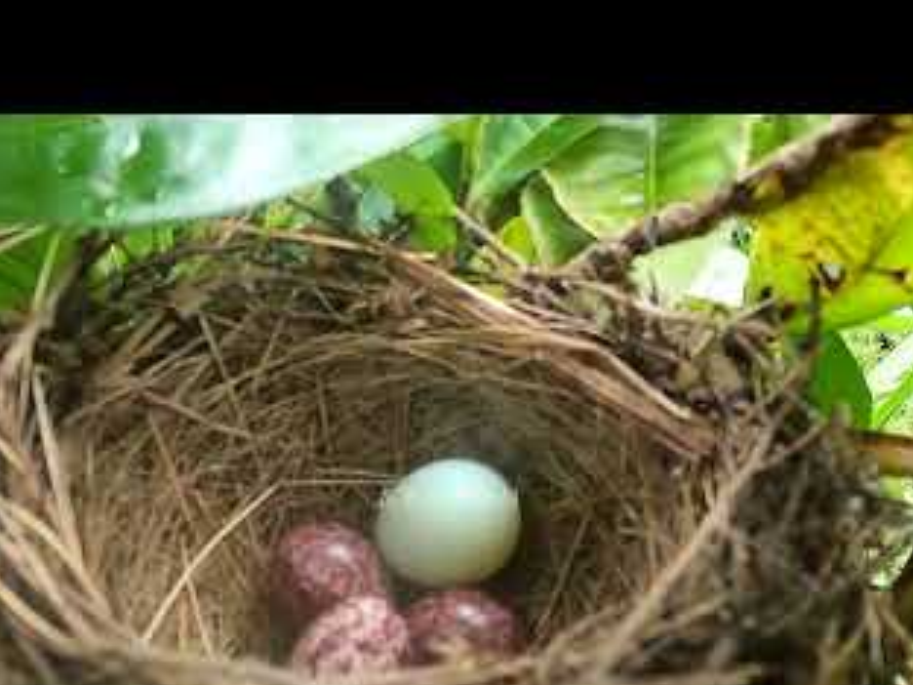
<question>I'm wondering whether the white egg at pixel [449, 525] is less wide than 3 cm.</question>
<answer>Yes.</answer>
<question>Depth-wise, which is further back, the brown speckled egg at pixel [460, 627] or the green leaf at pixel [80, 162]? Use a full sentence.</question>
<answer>Comparing the green leaf at pixel [80, 162] and the brown speckled egg at pixel [460, 627], the more distant object is the brown speckled egg.</answer>
